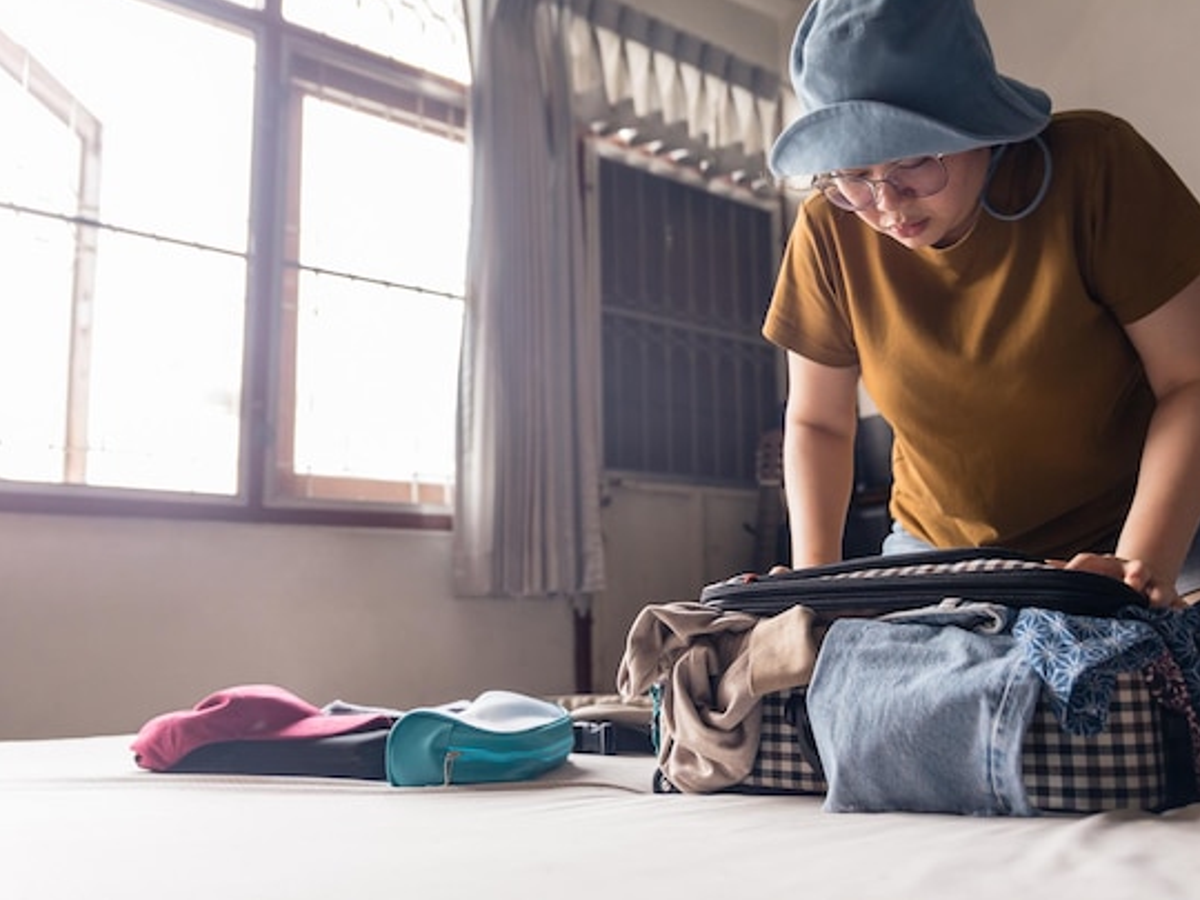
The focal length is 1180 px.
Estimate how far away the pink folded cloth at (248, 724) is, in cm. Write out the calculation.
Edges: (135, 763), (394, 712)
Physical span ≈ 31.6 cm
Span in the image = √((394 - 135)² + (763 - 712)²) = 264 px
Depth = focal length · physical span / span in the image = 1180 · 31.6 / 264 = 141.2 cm
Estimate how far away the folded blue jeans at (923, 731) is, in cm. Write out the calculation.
Edges: (805, 703), (1036, 703)
Physical span ≈ 17.9 cm
Span in the image = 1036 - 805 = 231 px
Depth = focal length · physical span / span in the image = 1180 · 17.9 / 231 = 91.4 cm
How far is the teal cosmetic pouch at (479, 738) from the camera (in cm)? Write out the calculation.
Edges: (386, 744), (574, 734)
Physical span ≈ 19.8 cm
Span in the image = √((574 - 386)² + (744 - 734)²) = 188 px
Depth = focal length · physical span / span in the image = 1180 · 19.8 / 188 = 124.3 cm
